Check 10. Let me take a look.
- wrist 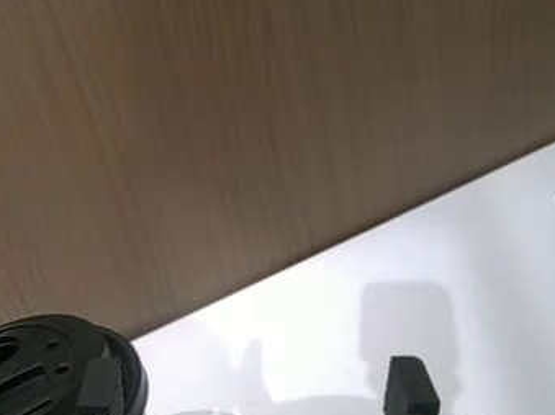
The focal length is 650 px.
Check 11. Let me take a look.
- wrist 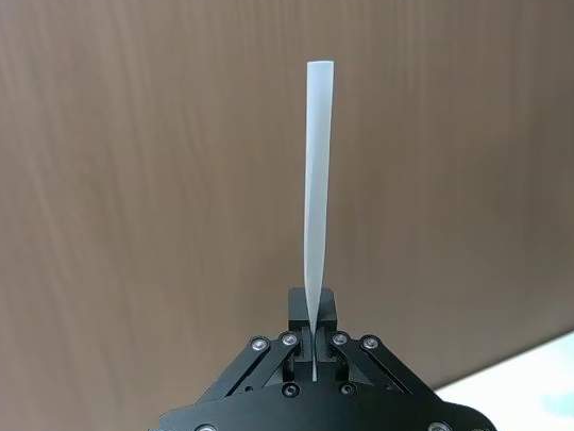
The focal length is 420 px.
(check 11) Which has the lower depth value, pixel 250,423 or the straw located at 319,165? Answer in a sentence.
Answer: The nearer one is pixel 250,423.
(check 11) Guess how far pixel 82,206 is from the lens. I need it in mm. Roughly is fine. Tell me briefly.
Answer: Around 310 mm.
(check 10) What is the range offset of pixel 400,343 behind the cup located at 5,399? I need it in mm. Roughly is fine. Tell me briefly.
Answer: Just about 131 mm.
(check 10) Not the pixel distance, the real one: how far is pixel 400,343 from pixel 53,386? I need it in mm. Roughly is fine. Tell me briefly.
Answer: Around 193 mm.
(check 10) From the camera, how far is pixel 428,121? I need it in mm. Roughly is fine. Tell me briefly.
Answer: Estimated at 472 mm.
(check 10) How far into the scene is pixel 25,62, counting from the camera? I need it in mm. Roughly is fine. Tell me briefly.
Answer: Maybe 323 mm.
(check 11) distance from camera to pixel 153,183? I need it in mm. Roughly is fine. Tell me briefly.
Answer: About 324 mm.
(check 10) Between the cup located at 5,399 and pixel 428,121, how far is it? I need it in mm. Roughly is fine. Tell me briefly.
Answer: About 353 mm.
